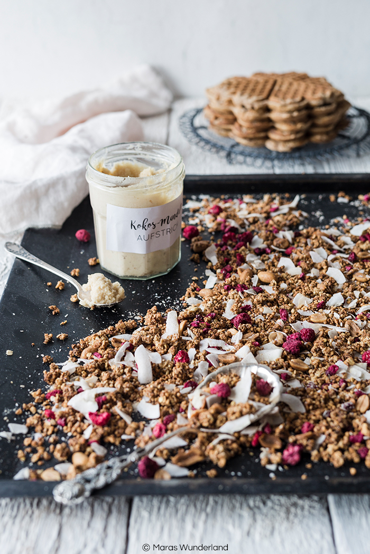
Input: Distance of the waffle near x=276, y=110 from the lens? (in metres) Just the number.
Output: 0.858
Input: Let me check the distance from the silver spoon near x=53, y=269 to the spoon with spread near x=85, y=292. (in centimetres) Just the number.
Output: 4.3
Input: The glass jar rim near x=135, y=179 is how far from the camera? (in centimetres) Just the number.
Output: 65.0
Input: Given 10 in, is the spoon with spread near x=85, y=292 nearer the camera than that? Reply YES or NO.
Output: NO
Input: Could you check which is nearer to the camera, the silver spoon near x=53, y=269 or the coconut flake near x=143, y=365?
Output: coconut flake
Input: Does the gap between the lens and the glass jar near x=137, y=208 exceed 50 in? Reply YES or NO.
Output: NO
